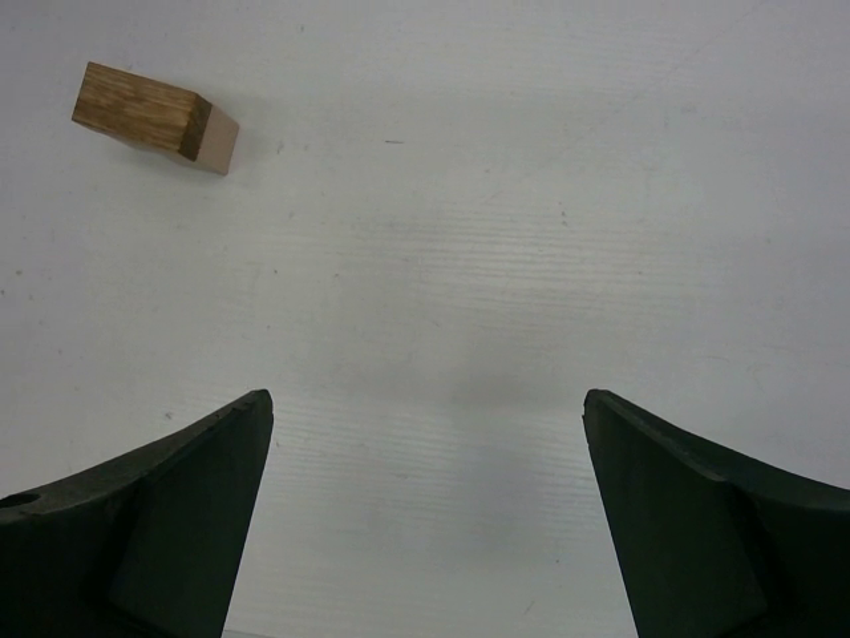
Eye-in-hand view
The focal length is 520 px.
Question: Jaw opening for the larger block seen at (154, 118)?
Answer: Roughly 3.1 centimetres

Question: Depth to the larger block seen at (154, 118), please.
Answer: Roughly 23.9 centimetres

